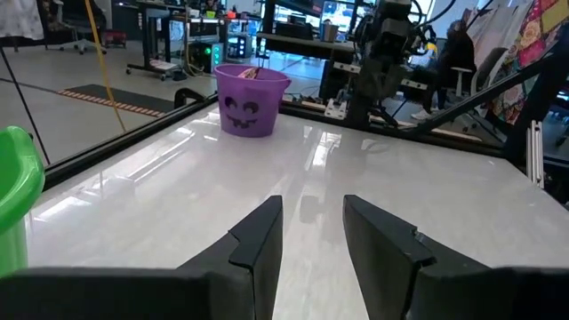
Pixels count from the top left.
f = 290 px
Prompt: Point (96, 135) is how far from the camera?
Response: 259 centimetres

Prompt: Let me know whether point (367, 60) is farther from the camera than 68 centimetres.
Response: no

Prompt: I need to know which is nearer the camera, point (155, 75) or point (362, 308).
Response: point (362, 308)

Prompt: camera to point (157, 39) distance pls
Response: 488 centimetres

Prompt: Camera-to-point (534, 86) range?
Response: 60 centimetres

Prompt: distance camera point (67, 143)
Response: 238 centimetres

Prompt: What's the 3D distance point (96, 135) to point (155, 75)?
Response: 257 centimetres

